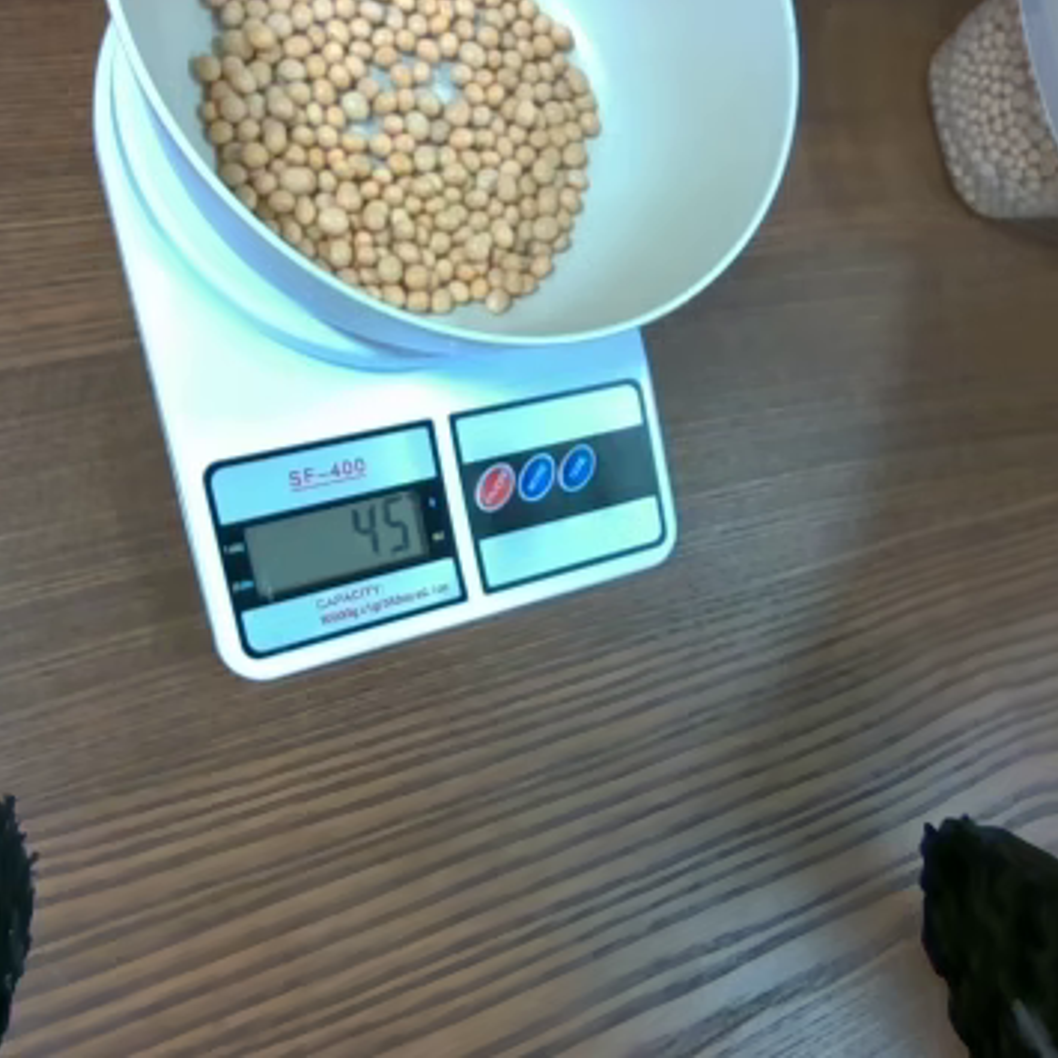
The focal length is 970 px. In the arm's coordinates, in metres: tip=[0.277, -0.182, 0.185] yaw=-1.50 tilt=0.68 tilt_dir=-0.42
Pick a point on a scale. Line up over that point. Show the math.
Scale: pixel (421, 490)
Spot straight below the gripper: (251, 722)
Offset right in the picture ≈ 0.044 m
Offset up in the picture ≈ 0.068 m
Picture right, in the arm's axes = (cos(yaw), sin(yaw)) = (cos(-1.50), sin(-1.50)) = (0.071, -0.997)
Picture up, in the arm's axes = (-sin(yaw), cos(yaw)) = (0.997, 0.071)
Move = offset right · picture right + offset up · picture up = 0.044 · (0.071, -0.997) + 0.068 · (0.997, 0.071) = (0.071, -0.039) m
Goal = tip + move = (0.277, -0.182) + (0.071, -0.039) = (0.348, -0.221) m
Length of the move = √(0.071² + (-0.039)²) = 0.081 m
Lined up already (within 0.02 m)? 0.081 ≥ 0.02, so no
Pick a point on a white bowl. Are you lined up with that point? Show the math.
White bowl: pixel (686, 46)
Spot straight below the gripper: (251, 722)
Offset right in the picture ≈ 0.103 m
Offset up in the picture ≈ 0.190 m
Picture right, in the arm's axes = (cos(yaw), sin(yaw)) = (cos(-1.50), sin(-1.50)) = (0.071, -0.997)
Picture up, in the arm's axes = (-sin(yaw), cos(yaw)) = (0.997, 0.071)
Move = offset right · picture right + offset up · picture up = 0.103 · (0.071, -0.997) + 0.190 · (0.997, 0.071) = (0.197, -0.089) m
Goal = tip + move = (0.277, -0.182) + (0.197, -0.089) = (0.474, -0.271) m
Length of the move = √(0.197² + (-0.089)²) = 0.216 m
Lined up (within 0.02 m)? 0.216 ≥ 0.02, so no
